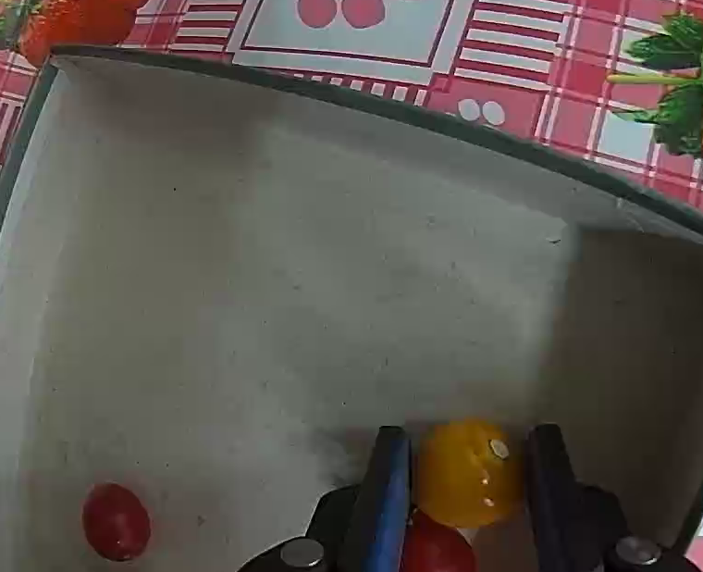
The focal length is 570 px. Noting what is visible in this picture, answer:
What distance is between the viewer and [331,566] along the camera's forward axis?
0.07 meters

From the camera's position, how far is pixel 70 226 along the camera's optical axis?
0.19 meters

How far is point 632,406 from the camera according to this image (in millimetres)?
115

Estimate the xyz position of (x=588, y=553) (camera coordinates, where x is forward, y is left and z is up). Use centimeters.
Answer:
(6.9, -3.2, -3.8)

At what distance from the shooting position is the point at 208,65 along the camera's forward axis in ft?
0.43

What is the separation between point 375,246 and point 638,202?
6.8cm

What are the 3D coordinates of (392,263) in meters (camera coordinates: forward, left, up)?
(0.140, -0.010, 0.006)

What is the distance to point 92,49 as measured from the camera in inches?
5.88

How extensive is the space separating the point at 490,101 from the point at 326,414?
9.1 centimetres

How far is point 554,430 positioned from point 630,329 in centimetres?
3.1

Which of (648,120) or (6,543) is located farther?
(6,543)

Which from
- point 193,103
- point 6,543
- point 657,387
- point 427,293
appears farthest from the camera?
point 6,543

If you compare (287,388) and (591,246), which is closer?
(591,246)

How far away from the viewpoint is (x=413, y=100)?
0.15m

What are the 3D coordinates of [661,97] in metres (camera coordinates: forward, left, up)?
(0.121, -0.075, 0.048)

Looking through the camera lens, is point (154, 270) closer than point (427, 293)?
No

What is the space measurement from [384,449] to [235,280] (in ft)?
0.23

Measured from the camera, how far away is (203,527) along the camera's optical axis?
15.6 cm

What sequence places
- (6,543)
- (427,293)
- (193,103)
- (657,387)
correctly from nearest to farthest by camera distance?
(657,387), (427,293), (193,103), (6,543)

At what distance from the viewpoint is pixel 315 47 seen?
0.16 meters

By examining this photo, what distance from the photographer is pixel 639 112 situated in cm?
12.3

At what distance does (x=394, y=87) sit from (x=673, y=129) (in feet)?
0.24

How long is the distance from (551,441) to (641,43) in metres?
0.10
